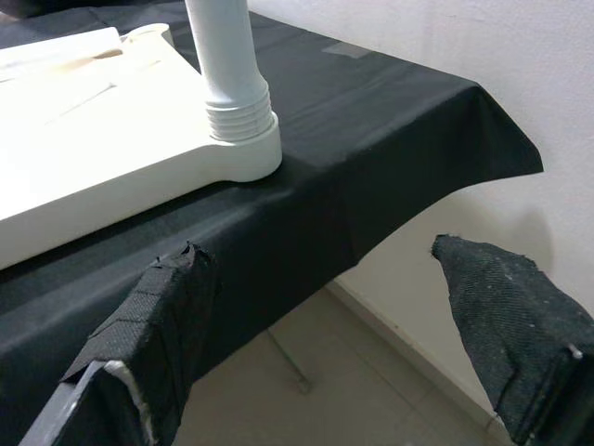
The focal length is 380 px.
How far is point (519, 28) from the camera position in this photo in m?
0.339

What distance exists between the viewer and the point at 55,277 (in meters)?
0.197

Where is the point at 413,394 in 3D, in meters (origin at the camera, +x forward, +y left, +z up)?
(0.814, -0.245, -0.370)

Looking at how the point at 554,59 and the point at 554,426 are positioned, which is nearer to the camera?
the point at 554,426

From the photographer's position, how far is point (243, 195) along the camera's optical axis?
23.2 cm

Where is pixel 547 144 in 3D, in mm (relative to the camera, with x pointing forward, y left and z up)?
(370, -243, 77)

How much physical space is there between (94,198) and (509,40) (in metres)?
0.373

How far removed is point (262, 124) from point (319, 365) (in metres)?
0.738

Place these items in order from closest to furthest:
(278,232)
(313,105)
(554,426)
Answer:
(554,426), (278,232), (313,105)

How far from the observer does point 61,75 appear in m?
0.357

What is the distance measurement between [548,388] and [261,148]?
0.192m

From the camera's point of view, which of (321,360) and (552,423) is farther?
(321,360)

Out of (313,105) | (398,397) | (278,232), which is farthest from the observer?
(398,397)

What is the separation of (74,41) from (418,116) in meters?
0.365

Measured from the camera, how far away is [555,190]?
0.386m

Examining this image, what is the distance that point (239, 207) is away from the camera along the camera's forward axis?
22.6 cm

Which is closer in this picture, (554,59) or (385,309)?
(554,59)

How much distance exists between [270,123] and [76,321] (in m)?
0.149

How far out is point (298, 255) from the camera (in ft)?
0.830

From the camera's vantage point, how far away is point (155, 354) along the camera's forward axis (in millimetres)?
67

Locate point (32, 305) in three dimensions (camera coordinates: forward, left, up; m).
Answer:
(0.186, 0.132, -0.041)

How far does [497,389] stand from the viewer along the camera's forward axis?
0.245 feet

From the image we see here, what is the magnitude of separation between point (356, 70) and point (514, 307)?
0.338 meters
